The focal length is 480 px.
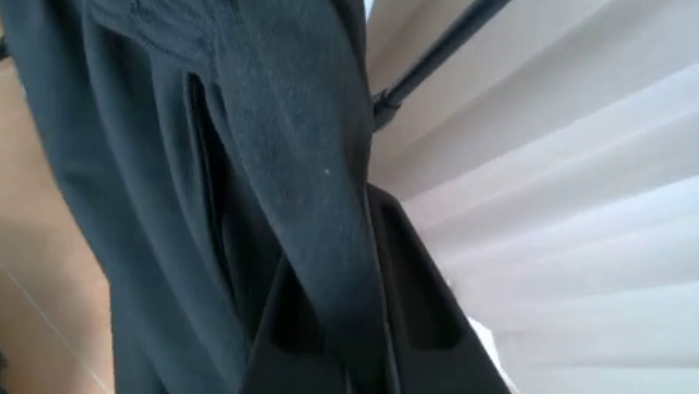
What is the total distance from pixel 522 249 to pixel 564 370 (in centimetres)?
40.4

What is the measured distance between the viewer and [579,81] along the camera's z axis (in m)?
0.757

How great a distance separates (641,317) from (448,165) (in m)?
0.474

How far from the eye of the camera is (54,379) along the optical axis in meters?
0.963

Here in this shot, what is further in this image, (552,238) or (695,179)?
(552,238)

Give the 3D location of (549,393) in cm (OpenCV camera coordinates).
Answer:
(55.1, 54.3, 133.6)

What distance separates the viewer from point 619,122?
746 millimetres

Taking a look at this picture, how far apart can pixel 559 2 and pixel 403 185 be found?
1.955 feet

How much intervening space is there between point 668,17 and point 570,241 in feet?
1.476

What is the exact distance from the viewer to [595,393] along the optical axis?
1195 mm

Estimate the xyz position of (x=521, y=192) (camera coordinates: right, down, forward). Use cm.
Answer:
(33.5, -0.7, 96.9)

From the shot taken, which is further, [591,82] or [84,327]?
[84,327]

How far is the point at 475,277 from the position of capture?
4.128 feet

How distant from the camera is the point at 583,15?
70.5 centimetres

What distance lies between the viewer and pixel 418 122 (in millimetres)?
1068

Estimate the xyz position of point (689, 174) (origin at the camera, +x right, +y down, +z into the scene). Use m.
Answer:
(0.486, -0.031, 0.723)

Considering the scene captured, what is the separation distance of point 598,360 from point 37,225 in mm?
1320

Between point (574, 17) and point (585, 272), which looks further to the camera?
point (585, 272)

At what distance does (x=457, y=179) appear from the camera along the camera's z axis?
1075 millimetres

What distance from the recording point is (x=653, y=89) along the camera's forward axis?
68.4cm

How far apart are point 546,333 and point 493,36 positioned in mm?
747
